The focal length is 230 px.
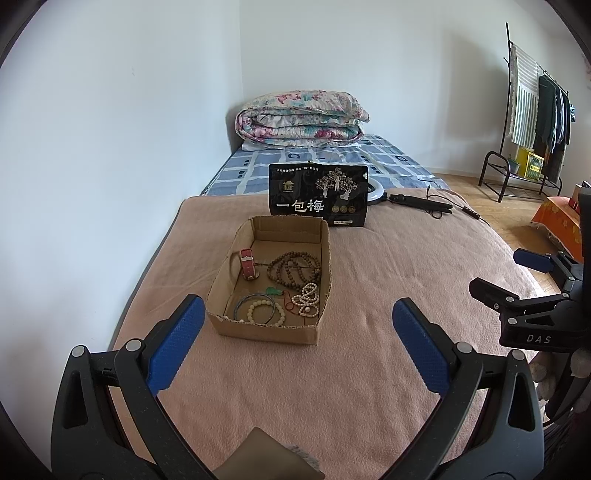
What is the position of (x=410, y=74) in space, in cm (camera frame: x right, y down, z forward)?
(90.0, -125.0, 130.8)

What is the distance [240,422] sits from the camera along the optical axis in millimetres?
211

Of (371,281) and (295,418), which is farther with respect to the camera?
(371,281)

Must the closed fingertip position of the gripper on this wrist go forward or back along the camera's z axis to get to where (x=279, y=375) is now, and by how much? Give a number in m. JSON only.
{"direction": "forward", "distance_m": 0.141}

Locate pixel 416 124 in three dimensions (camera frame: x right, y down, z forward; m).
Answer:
(1.004, -0.903, 1.558)

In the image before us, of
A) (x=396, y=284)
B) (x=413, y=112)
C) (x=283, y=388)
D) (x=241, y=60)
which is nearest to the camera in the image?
(x=283, y=388)

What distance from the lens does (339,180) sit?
515mm

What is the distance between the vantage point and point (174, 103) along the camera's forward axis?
541 mm

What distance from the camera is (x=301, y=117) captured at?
113.1cm

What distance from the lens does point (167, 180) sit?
56.1 cm

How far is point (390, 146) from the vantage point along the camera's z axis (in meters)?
1.301

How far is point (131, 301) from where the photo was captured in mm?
380

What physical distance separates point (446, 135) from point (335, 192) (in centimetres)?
181.6

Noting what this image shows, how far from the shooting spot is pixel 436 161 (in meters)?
1.738

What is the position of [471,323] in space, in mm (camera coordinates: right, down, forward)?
(317, 165, 298)

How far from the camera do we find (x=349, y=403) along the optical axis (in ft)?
0.759

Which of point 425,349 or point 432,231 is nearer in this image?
point 425,349

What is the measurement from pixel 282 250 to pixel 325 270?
13.7 centimetres

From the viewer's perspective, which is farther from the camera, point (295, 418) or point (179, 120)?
point (179, 120)

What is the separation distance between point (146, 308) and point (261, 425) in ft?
0.978

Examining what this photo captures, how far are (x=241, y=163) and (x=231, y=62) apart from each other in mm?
709

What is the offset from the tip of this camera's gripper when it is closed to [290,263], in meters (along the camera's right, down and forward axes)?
(-0.010, 0.027, 0.316)

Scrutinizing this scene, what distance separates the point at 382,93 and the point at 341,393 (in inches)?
72.95

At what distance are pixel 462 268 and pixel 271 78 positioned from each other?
1627 millimetres

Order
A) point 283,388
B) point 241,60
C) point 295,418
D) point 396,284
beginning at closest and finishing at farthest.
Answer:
1. point 295,418
2. point 283,388
3. point 396,284
4. point 241,60

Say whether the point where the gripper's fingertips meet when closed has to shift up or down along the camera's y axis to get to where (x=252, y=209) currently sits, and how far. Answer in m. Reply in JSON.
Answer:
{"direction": "up", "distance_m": 0.101}

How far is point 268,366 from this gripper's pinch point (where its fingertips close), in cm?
22.2
